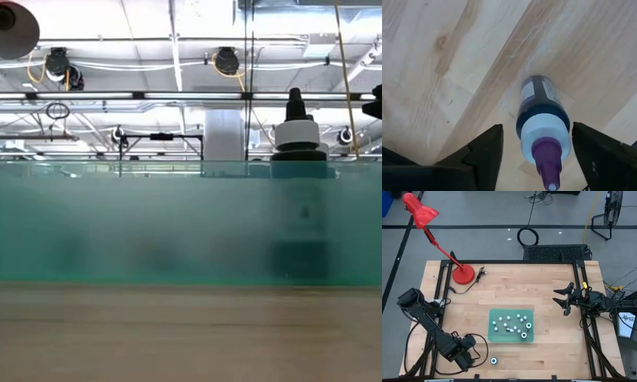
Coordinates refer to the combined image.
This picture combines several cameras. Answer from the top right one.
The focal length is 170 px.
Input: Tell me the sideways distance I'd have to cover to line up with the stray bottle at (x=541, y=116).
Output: Right: 3 mm
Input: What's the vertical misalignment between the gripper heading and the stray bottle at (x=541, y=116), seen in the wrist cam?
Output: Up: 7 mm
